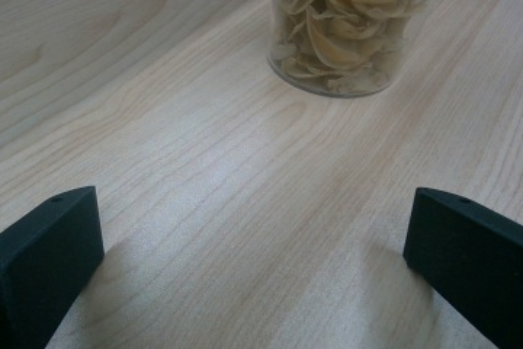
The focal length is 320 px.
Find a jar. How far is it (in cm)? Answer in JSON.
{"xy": [339, 44], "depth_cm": 15.6}
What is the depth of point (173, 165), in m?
0.147
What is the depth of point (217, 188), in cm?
14.0
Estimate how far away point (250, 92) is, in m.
0.180
